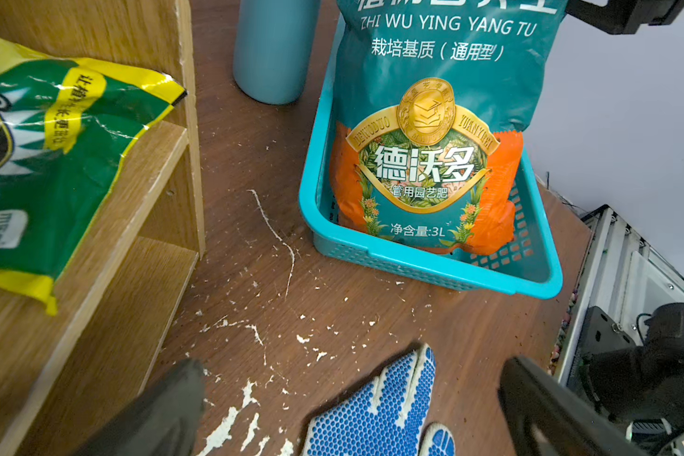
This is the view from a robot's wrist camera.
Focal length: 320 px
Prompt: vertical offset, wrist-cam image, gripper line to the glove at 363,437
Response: The up/down offset of the glove at 363,437 from the tool axis, in the tool frame, is 20.0 cm down.

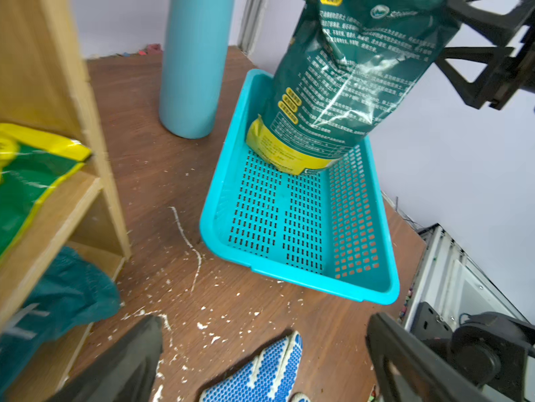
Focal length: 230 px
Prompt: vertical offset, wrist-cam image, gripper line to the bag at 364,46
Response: The up/down offset of the bag at 364,46 from the tool axis, in the tool frame, is 11.7 cm up.

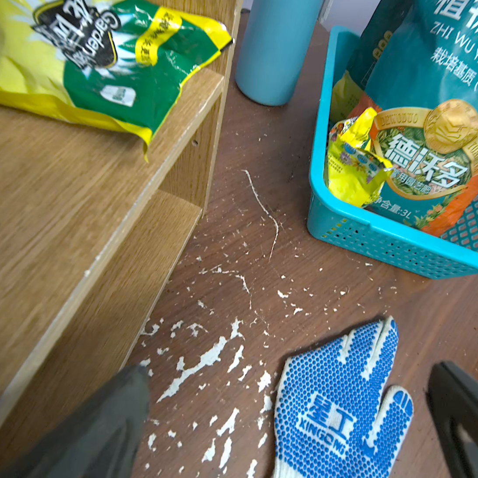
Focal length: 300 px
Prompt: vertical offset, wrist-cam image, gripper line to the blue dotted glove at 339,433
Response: The up/down offset of the blue dotted glove at 339,433 from the tool axis, in the tool frame, is 19.2 cm down.

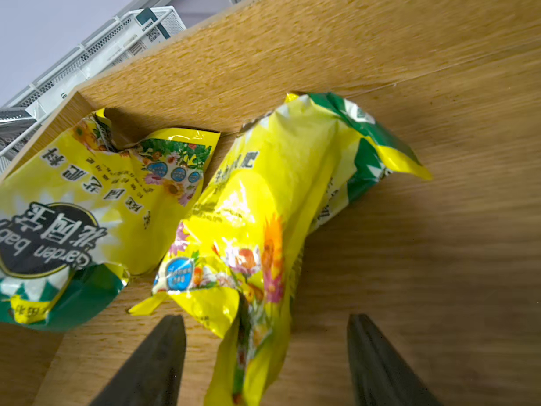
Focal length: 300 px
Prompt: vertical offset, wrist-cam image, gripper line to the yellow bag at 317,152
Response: The up/down offset of the yellow bag at 317,152 from the tool axis, in the tool frame, is 4.4 cm up.

